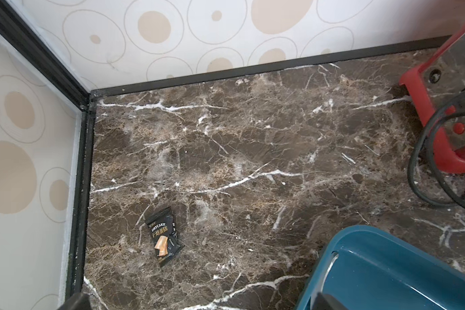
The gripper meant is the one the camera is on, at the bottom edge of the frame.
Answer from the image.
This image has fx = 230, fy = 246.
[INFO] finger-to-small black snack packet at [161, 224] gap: 28.8 centimeters
